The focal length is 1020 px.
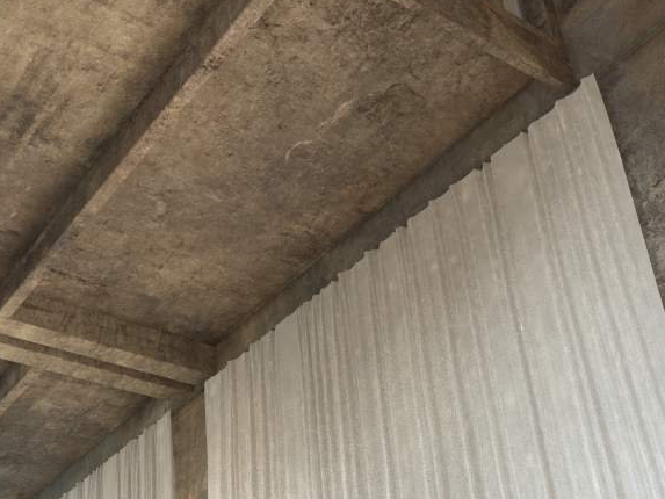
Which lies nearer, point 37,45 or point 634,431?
point 634,431

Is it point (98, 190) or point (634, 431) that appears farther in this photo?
point (98, 190)

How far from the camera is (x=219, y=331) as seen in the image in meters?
15.8

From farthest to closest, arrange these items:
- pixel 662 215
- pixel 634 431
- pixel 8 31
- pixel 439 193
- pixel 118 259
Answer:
pixel 118 259, pixel 439 193, pixel 8 31, pixel 662 215, pixel 634 431

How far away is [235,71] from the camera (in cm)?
1138

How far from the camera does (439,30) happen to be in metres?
11.2

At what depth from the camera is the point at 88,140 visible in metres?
12.0

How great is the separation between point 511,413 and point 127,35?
5568mm

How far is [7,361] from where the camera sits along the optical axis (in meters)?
16.0

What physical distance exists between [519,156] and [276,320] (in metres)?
4.85

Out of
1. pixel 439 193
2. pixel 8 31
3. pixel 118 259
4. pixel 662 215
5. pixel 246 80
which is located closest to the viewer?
pixel 662 215

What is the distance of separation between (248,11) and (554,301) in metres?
4.12

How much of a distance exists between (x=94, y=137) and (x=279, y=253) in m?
3.34

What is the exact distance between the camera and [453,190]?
1215cm

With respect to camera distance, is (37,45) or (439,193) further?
(439,193)

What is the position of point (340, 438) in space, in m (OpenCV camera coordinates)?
(0.10, 2.33, 12.48)

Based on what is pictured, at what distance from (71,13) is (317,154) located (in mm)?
3500

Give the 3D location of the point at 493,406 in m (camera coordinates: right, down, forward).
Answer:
(1.66, 1.63, 10.58)

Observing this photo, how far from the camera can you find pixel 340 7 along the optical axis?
10816 mm

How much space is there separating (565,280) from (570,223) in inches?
23.6

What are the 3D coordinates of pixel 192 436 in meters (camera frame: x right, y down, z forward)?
(-2.22, 2.97, 15.87)

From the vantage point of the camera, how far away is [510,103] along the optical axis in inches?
479

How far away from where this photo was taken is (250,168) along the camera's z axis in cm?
1273
